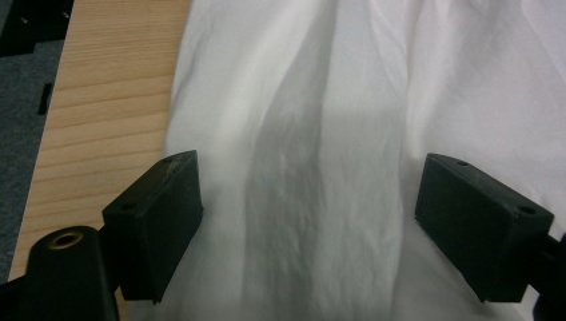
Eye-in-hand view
Along the viewing direction, how far away is point (437,256) (millimeters)?

The camera is 88 millimetres from point (437,256).

Along the viewing direction, how far away is point (295,306) (millimeters)?

The camera is 81 millimetres from point (295,306).

Along the viewing direction, how far away is point (211,100) (millimeters)?

The camera is 106 millimetres from point (211,100).

Along the viewing direction, how far away is point (240,289) (millimeters)?

The camera is 83 millimetres from point (240,289).

Along the viewing direction, how far away is point (267,79) (millimeters)?

The camera is 116 millimetres from point (267,79).

Along the viewing direction, how far away is point (538,284) (millimeters)?

The camera is 64 millimetres from point (538,284).

Give me the depth of point (365,276). (Unit: millimeters)

About 83 millimetres from the camera.

